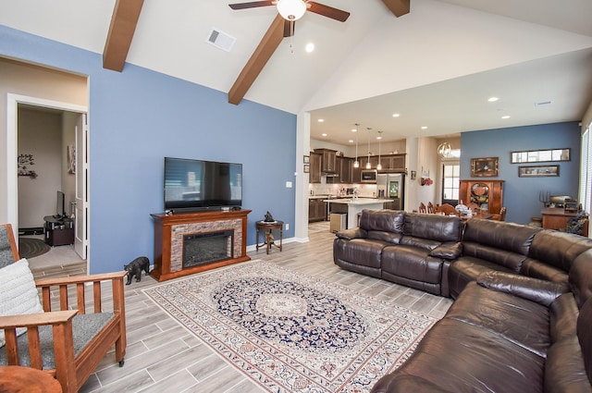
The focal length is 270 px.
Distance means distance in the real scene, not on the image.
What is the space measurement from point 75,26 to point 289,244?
15.8 ft

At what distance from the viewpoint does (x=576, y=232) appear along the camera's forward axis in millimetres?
3969

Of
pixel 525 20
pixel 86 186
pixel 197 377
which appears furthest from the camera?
pixel 86 186

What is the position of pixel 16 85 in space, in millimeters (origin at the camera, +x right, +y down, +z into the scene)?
(-3934, -1560, 3830)

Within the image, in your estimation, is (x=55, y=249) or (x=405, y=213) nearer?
(x=405, y=213)

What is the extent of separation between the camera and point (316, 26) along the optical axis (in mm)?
4398

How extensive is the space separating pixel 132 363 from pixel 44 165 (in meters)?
7.55

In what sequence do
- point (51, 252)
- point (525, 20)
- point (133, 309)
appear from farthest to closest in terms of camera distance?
point (51, 252)
point (525, 20)
point (133, 309)

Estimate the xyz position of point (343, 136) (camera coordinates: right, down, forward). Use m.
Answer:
(1.69, -2.13, 9.65)

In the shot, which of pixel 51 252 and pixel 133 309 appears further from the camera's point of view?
pixel 51 252

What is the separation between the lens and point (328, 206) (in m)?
10.2

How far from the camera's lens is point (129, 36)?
3277mm

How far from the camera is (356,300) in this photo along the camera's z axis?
3166mm

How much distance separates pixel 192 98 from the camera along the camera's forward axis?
4445 mm

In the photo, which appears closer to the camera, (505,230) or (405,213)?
(505,230)

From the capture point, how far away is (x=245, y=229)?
4773 mm

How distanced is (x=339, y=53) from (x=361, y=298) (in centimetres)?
434

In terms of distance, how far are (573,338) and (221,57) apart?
191 inches

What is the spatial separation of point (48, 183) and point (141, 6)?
21.0ft

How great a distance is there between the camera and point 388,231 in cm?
430

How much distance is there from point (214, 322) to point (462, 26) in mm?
5098

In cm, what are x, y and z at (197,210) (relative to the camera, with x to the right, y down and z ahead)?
(-158, 22, 438)

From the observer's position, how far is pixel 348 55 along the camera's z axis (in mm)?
5293
